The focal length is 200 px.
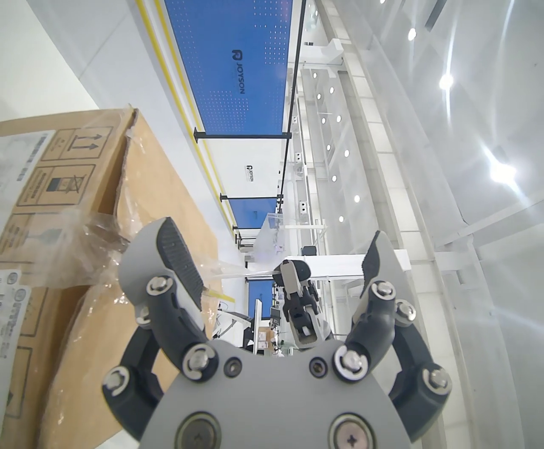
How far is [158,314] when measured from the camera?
0.218ft

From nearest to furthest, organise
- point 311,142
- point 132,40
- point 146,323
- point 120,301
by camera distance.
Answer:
point 146,323, point 120,301, point 132,40, point 311,142

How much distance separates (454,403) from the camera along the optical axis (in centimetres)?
336.5

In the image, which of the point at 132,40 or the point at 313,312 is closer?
the point at 313,312

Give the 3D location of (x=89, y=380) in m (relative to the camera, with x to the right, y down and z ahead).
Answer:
(-0.117, 0.097, 0.115)

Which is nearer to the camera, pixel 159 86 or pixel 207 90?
pixel 159 86

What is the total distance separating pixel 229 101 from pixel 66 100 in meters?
2.114

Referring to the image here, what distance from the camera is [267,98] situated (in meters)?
2.031

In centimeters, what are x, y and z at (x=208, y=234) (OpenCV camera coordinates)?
(-13.3, 2.0, 39.2)

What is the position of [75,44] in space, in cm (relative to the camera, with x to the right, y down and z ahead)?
(-92.2, -82.2, 81.2)

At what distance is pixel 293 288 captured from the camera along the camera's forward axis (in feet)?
0.924

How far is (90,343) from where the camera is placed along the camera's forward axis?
11.6cm

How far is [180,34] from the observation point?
1514 millimetres

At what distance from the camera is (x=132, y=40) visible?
120.4cm

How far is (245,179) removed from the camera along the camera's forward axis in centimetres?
323.8

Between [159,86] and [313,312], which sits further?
[159,86]

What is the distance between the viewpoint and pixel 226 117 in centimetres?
222.2

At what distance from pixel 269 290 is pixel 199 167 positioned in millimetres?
5471

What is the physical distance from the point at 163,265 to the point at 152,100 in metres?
1.947

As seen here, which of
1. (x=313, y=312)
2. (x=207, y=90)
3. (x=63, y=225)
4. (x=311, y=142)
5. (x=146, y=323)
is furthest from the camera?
(x=311, y=142)

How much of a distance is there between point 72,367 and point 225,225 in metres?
4.229

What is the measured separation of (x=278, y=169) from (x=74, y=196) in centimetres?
300.4

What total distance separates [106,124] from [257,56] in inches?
80.96
